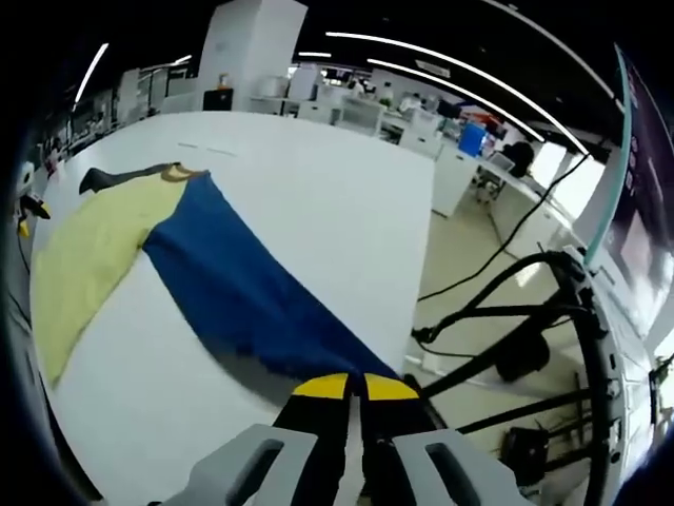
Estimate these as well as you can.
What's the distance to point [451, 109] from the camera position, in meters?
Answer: 4.01
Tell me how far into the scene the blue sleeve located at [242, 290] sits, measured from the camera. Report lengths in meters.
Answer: 0.18
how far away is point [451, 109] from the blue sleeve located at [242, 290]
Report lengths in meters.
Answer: 6.08
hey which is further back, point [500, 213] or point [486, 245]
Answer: point [500, 213]
